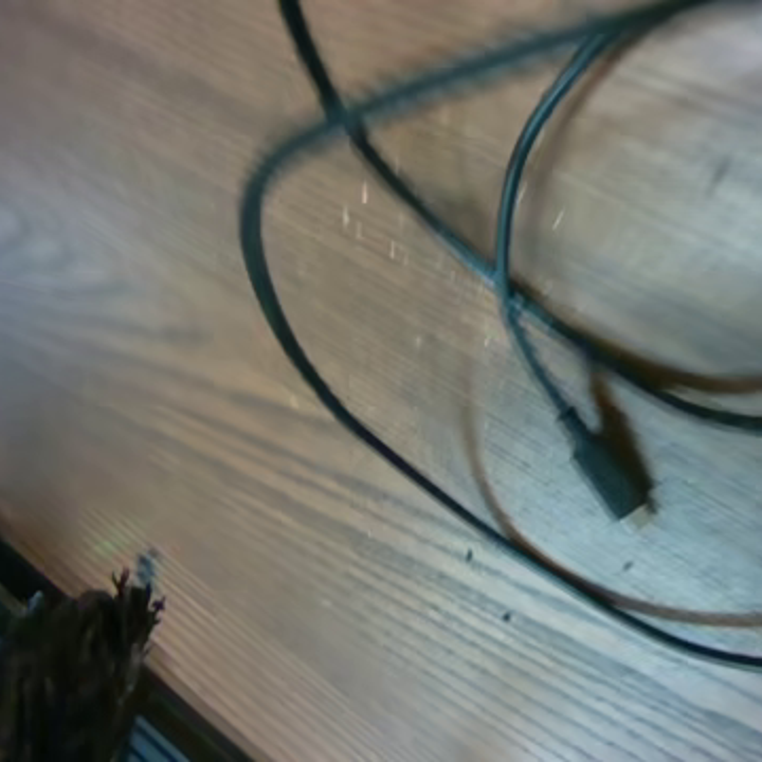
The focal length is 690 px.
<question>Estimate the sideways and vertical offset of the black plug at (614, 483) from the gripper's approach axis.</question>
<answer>Aligning the claw with the black plug at (614, 483) in the end effector's frame takes 0.039 m right and 0.039 m down.</answer>
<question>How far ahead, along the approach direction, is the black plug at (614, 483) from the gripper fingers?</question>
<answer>Counting only the direction the gripper points, the black plug at (614, 483) is ahead of the jaw tips by 0.096 m.</answer>
